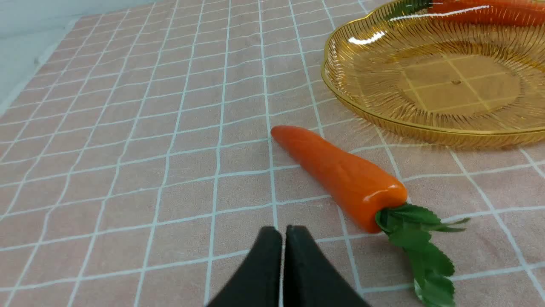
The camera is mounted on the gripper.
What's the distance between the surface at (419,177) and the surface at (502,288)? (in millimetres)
92

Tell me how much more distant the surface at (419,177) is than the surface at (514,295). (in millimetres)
72

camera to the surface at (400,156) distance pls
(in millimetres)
301

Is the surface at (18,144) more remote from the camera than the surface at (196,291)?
yep

